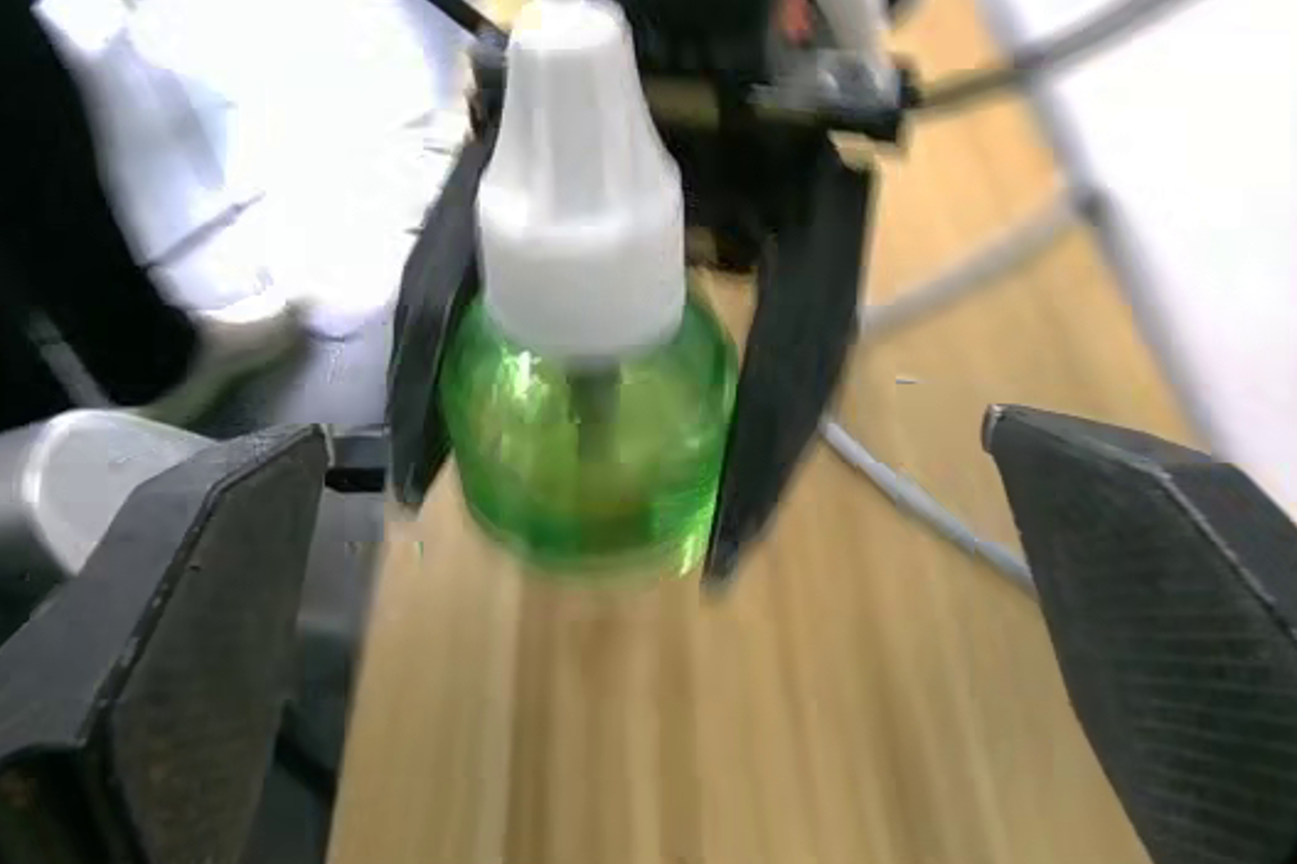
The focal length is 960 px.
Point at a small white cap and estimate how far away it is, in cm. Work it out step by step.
Position in the image: (577, 203)
Edge pixels: (484, 182), (678, 175)
Span in the image = sqrt((678 - 484)**2 + (182 - 175)**2) = 194 px
True span ~ 2.5 cm
Distance = focal length * true span / span in the image = 960 * 2.5 / 194 = 12.4 cm
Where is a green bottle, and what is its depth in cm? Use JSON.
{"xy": [589, 375], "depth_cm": 12.8}
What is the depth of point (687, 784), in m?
0.305
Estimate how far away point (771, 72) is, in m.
0.165
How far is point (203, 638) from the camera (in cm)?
7.2
